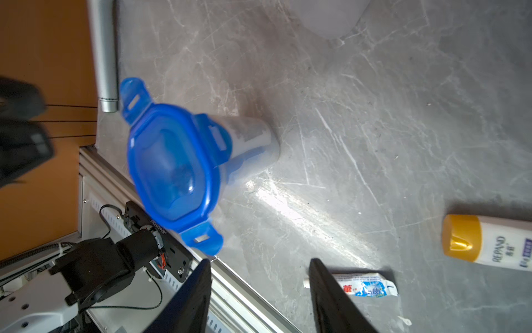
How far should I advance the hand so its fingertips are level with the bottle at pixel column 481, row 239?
5.2 cm
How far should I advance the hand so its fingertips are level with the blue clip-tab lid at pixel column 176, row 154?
4.9 cm
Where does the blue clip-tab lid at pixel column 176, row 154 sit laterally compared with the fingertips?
Left by 5.6 cm
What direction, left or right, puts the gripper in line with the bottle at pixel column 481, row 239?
Right
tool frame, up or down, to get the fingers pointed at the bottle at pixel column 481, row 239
Down
